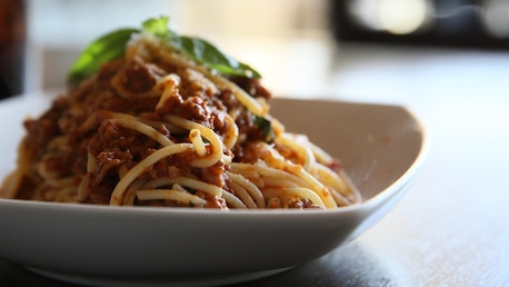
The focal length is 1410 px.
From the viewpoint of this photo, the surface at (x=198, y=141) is 53.0 cm away.
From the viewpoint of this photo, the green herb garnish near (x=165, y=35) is 60.2 cm away.
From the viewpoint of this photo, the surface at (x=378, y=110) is 63.4 cm away.
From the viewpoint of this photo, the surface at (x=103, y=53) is 62.7 cm away.
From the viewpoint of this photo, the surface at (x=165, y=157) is 53.0 cm away.
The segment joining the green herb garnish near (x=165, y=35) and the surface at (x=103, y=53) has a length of 3.8 cm.
